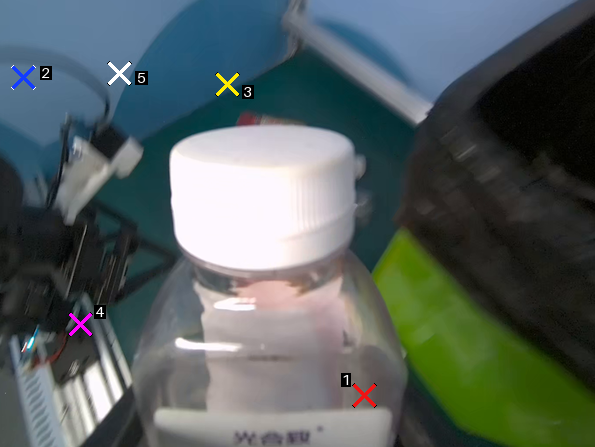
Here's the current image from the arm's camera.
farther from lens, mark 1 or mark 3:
Mark 3.
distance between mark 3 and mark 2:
42.7 centimeters.
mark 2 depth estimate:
45.5 centimeters.
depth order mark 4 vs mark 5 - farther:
Mark 5.
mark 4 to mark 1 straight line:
58.4 centimeters.
